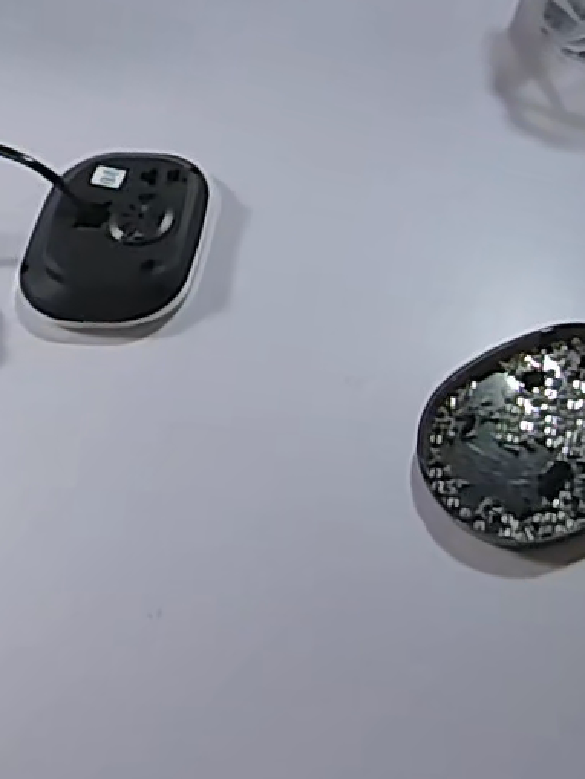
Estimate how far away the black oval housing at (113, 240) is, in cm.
59.3
